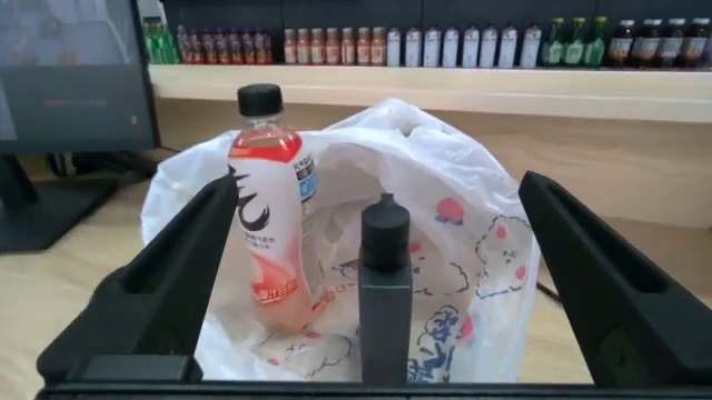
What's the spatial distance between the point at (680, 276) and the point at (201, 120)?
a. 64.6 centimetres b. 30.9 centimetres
a

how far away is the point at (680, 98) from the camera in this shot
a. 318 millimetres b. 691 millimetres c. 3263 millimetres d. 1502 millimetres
a

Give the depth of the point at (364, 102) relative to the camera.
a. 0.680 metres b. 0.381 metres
b

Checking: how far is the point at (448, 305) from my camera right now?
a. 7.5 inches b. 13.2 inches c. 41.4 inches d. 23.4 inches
b

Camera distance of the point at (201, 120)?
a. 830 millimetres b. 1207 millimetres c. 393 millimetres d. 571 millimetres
d

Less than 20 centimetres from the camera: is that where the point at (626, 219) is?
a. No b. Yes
a

